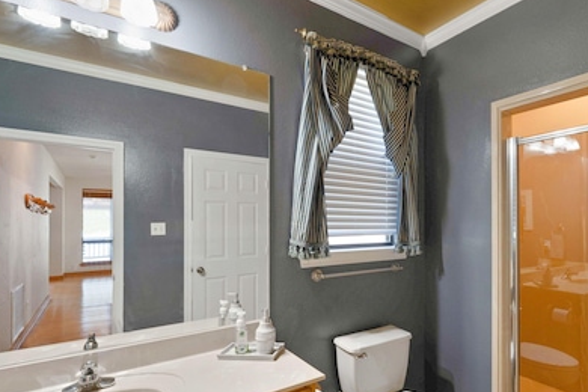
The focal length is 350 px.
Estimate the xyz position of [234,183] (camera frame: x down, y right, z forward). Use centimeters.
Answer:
(-4, -24, 176)

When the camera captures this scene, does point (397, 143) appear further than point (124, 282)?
Yes

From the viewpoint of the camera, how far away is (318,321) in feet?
6.15

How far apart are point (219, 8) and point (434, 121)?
1.36 m

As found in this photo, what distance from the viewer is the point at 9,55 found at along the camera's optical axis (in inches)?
57.4

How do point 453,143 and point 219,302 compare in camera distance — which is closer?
point 219,302

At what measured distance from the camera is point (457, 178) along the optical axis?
2.06 metres

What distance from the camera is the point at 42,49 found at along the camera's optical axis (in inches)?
59.2

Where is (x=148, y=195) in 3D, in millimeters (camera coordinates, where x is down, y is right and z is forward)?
(15, -552, 1596)

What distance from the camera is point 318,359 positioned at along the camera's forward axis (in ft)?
6.08

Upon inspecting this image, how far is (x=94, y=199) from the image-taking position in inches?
60.3

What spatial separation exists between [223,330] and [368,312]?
866 millimetres

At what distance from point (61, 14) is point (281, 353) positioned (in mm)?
1501

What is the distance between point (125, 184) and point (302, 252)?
778 millimetres

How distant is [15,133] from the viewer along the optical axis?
1.44 metres

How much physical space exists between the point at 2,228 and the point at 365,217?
155 cm

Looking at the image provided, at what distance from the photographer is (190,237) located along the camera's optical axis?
1.65 m

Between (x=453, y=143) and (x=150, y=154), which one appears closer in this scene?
(x=150, y=154)

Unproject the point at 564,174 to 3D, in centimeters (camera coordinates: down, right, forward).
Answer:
(-16, 184, 210)

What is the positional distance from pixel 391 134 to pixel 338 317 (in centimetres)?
111

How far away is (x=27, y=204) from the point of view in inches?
58.0
